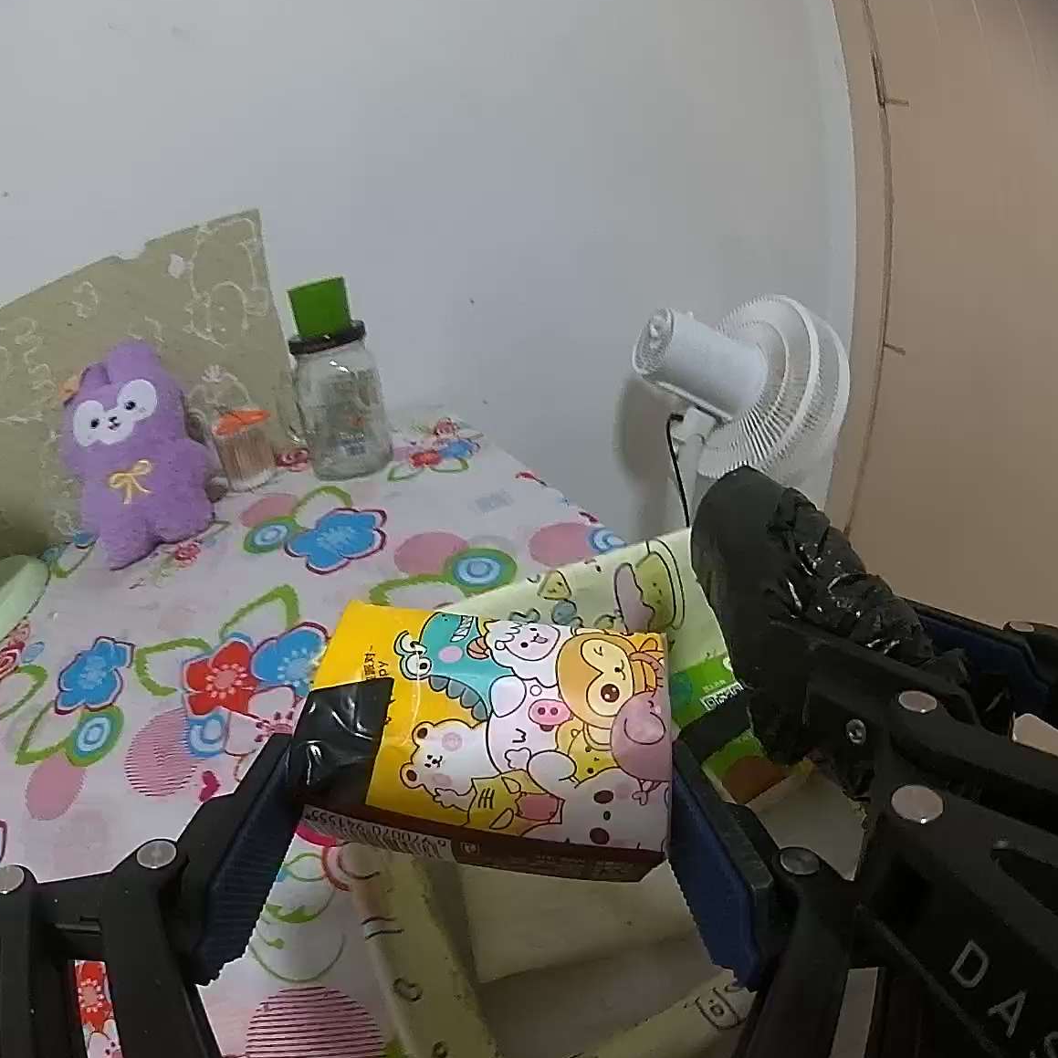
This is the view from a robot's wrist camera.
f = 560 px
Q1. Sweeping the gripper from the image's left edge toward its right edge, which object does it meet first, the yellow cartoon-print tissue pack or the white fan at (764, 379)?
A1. the yellow cartoon-print tissue pack

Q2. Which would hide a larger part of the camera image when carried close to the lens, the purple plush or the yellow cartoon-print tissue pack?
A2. the purple plush

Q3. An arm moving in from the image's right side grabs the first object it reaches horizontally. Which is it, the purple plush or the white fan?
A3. the white fan

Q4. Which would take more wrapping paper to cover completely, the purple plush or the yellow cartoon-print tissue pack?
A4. the purple plush

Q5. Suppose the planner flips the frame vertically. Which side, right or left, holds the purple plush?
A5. left

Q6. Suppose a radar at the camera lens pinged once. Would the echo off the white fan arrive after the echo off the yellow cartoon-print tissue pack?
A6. yes

